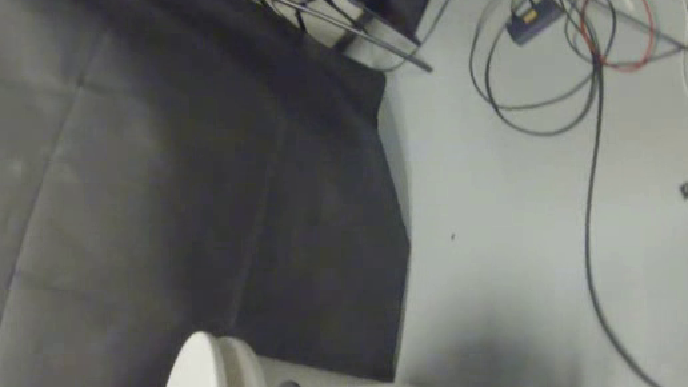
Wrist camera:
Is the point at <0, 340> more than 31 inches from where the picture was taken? No.
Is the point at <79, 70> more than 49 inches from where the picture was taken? No.
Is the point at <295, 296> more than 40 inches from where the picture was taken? No.
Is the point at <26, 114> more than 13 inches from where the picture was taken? Yes.
